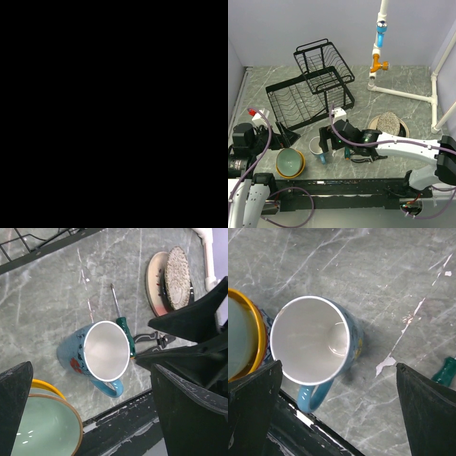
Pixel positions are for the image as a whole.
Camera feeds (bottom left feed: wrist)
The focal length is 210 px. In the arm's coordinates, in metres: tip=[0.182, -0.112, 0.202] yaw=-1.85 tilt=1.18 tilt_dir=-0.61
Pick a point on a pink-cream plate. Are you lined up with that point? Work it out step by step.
Pink-cream plate: pixel (155, 278)
Where the gripper would land if it went straight down: (14, 372)
Gap right in the picture ≈ 0.319 m
Gap up in the picture ≈ 0.245 m
Picture right, in the arm's axes = (cos(yaw), sin(yaw)) = (cos(-1.85), sin(-1.85)) = (-0.276, -0.961)
Picture up, in the arm's axes = (-sin(yaw), cos(yaw)) = (0.961, -0.276)
Move = gap right × picture right + gap up × picture up = 0.319 × (-0.276, -0.961) + 0.245 × (0.961, -0.276) = (0.147, -0.374) m
Target = tip + move = (0.182, -0.112) + (0.147, -0.374) = (0.329, -0.486) m
Length of the move = √(0.147² + (-0.374)²) = 0.402 m
Lined up (within 0.02 m)? 0.402 ≥ 0.02, so no
